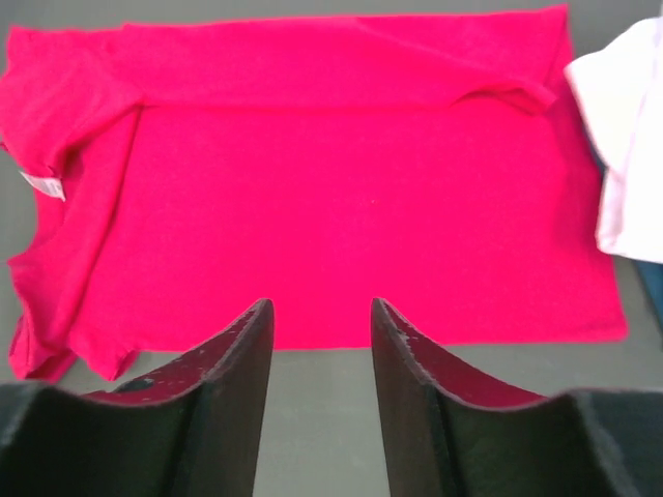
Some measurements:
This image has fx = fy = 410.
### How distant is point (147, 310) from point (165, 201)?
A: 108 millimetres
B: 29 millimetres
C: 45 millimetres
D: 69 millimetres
A

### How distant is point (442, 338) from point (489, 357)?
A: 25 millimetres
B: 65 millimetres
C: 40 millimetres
C

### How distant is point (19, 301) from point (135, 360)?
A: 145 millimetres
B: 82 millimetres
A

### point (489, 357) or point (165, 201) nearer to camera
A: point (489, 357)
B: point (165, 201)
A

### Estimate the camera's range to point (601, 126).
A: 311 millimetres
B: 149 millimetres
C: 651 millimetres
A

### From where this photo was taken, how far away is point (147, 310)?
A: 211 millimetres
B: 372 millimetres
B

